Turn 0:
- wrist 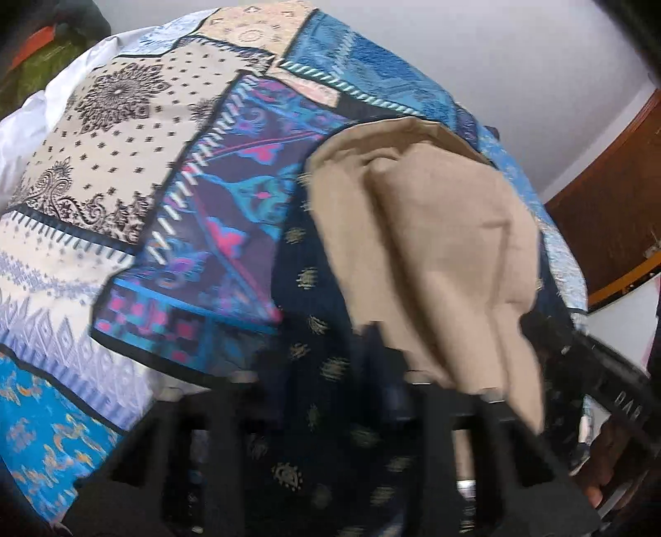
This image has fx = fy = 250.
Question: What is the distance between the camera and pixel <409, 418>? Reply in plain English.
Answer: The camera is 60 millimetres from pixel <409, 418>.

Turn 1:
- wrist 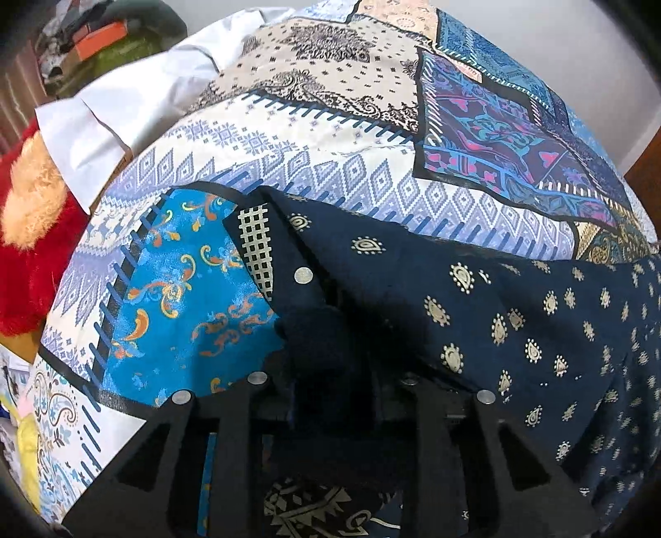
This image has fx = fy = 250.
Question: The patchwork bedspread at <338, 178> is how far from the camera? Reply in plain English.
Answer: The camera is 140 millimetres from the patchwork bedspread at <338, 178>.

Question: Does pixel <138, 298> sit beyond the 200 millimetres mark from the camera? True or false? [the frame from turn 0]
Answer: false

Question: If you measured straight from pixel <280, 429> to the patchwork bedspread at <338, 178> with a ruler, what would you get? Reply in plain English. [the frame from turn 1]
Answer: approx 127 millimetres

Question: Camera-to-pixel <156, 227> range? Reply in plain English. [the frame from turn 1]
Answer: Its depth is about 105 millimetres.

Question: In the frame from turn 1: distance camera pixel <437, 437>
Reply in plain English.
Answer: About 51 millimetres.

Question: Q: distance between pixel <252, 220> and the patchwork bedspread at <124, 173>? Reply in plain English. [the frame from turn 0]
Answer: Just about 114 millimetres.

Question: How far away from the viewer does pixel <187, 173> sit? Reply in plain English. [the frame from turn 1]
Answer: Looks like 141 millimetres.

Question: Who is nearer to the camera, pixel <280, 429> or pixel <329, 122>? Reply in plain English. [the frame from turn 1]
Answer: Looks like pixel <280, 429>.

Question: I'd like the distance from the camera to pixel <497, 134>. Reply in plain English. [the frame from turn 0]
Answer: Pixel <497, 134> sits about 1029 millimetres away.

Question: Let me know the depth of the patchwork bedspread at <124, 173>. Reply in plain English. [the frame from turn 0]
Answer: I'd say 135 millimetres.

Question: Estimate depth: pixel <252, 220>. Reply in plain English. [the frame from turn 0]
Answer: The camera is 165 millimetres from pixel <252, 220>.

